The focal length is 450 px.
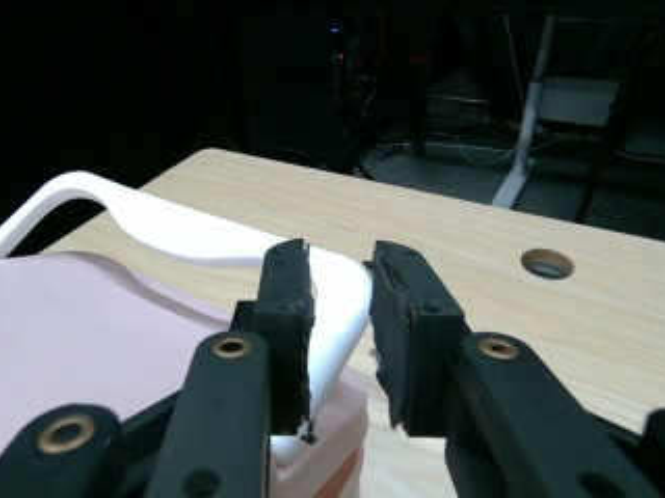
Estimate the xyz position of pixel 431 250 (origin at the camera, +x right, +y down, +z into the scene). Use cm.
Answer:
(10.7, 0.1, 50.5)

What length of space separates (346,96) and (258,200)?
134.8 cm

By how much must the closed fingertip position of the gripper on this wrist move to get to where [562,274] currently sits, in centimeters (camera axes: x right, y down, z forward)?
(22.8, 2.0, 35.6)

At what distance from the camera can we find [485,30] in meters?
1.856

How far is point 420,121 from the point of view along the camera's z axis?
1.633 meters

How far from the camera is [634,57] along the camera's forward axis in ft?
3.415

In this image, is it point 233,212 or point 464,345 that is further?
point 233,212

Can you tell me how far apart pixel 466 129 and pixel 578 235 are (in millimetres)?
1746

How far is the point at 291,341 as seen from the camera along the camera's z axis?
76 millimetres

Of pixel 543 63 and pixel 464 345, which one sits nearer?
pixel 464 345

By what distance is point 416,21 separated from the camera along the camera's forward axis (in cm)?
143.6

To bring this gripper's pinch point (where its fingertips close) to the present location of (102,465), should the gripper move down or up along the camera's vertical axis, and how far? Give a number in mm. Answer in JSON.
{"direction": "down", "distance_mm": 19}

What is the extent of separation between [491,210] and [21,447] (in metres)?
0.561

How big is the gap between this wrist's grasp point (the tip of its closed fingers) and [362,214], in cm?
46.0

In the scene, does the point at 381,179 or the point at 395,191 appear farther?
the point at 381,179

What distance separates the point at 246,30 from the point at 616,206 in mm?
1424

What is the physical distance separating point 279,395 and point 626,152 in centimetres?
126.7

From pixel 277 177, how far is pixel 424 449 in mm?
434

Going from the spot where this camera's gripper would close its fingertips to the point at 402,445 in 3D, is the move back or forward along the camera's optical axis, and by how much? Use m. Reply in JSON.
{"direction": "forward", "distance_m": 0.220}

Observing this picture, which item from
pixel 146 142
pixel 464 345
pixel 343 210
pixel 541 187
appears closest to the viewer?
pixel 464 345

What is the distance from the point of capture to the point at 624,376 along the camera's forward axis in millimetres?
371

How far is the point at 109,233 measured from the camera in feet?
1.868

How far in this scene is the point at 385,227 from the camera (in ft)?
1.789

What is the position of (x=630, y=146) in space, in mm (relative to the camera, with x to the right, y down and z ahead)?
(699, -242, 1109)

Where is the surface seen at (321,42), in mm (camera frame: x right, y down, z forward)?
(-42, -709, 1544)

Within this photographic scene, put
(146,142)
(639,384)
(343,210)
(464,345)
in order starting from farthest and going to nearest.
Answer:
(146,142) → (343,210) → (639,384) → (464,345)

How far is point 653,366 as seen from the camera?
376 millimetres
